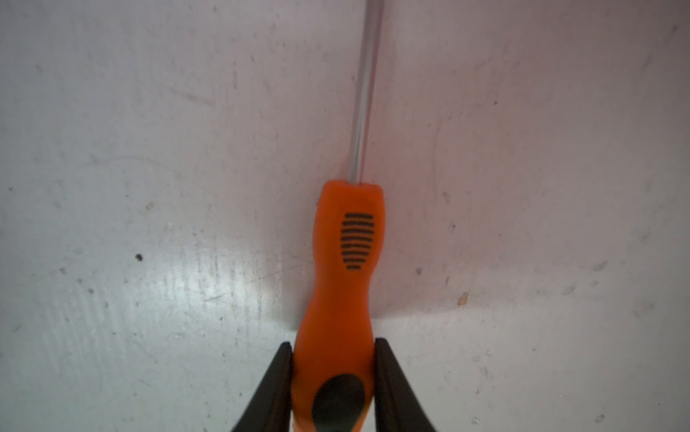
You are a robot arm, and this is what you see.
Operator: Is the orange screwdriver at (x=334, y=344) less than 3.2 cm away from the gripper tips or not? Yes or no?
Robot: yes
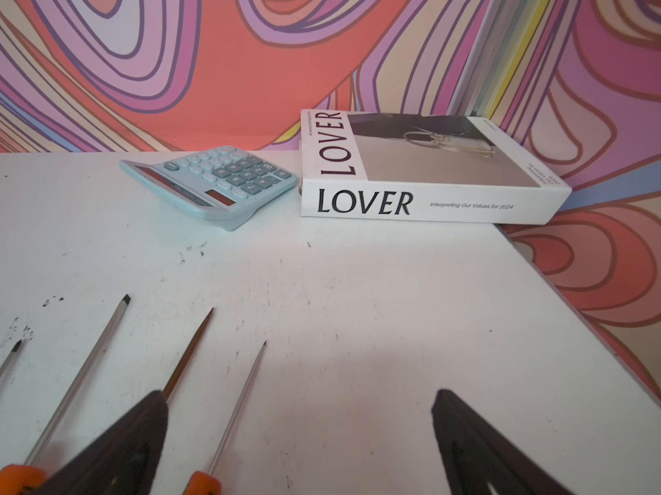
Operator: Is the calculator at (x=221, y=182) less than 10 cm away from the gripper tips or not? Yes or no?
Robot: no
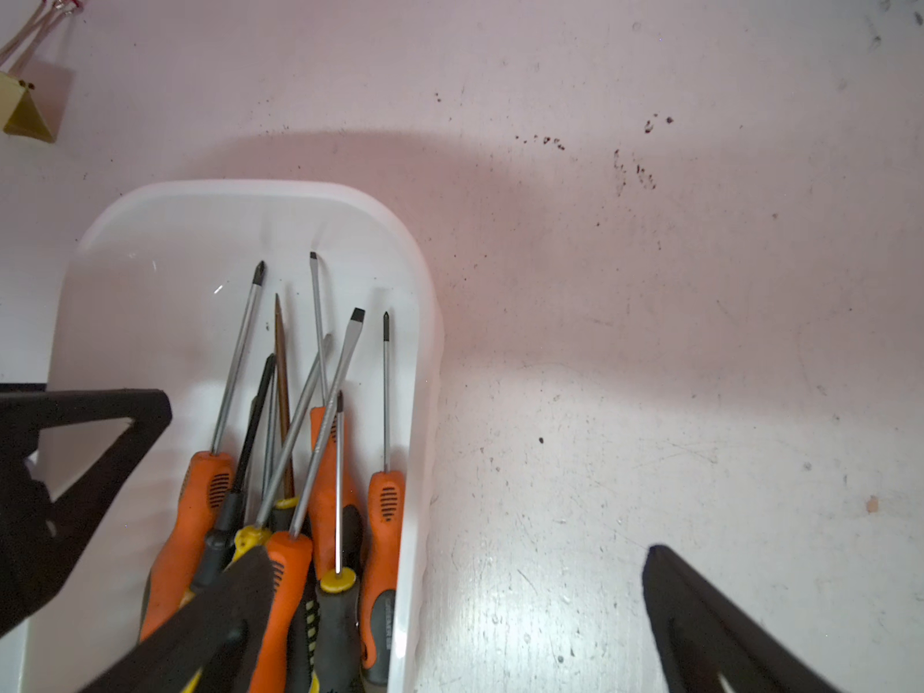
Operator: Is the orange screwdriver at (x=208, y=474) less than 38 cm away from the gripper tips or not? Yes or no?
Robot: yes
